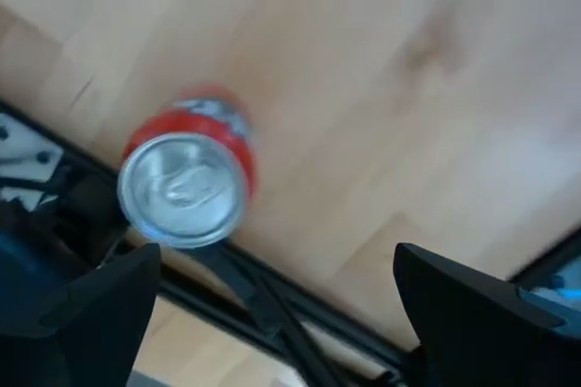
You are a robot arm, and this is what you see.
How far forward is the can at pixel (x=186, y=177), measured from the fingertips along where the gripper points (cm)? Around 5.0 cm forward.
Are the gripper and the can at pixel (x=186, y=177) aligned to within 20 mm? No.
